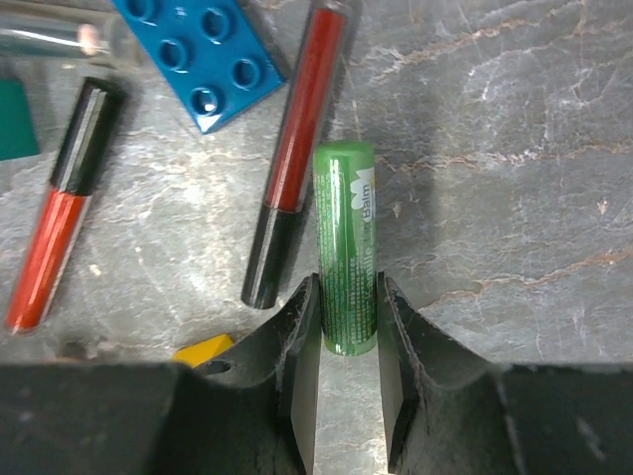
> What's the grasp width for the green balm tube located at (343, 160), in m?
That'd be about 0.017 metres.
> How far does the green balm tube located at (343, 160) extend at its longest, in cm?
About 6.6 centimetres.
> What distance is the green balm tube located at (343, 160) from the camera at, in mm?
It's about 122 millimetres away.
